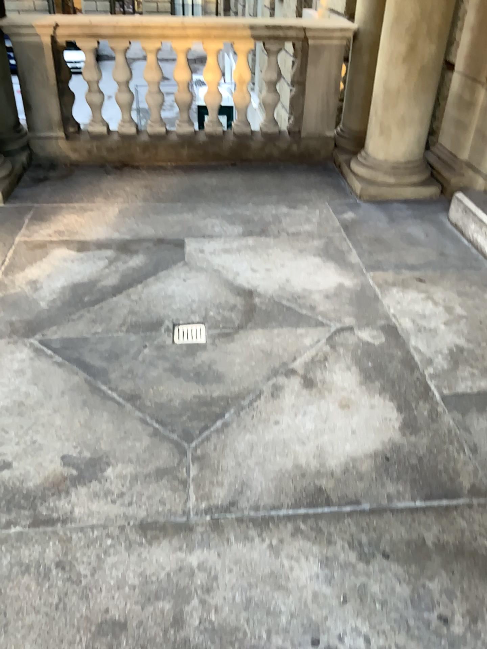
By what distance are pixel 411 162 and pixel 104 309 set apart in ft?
7.98

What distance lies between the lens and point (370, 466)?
1842 millimetres

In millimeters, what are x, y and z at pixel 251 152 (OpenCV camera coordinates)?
(70, -1346, 4387)

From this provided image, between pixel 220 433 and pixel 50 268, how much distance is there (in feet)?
5.01

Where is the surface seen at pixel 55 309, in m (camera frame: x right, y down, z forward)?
(-0.90, -0.04, 2.60)

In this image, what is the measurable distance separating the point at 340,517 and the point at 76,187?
3.11m

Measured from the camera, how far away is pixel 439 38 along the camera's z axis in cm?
338

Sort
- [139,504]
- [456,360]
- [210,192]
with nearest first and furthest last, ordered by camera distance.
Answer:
[139,504] → [456,360] → [210,192]

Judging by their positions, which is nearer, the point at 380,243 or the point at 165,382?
the point at 165,382

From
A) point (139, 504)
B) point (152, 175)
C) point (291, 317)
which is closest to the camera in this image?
point (139, 504)

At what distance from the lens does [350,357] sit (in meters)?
2.36

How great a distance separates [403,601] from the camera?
57.4 inches

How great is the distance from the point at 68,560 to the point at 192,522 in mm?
369

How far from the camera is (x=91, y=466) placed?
183 centimetres

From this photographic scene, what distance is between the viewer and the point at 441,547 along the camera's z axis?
1.60 meters

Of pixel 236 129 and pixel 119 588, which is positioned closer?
pixel 119 588

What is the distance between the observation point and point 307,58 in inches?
160

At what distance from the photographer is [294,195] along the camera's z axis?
12.7 feet

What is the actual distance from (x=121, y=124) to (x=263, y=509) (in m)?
3.41

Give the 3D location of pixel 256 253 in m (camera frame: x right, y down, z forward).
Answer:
(0.08, -0.37, 3.13)

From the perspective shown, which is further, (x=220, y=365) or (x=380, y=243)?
(x=380, y=243)

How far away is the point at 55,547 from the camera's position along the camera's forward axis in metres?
1.57

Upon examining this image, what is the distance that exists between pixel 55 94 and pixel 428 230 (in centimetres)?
285
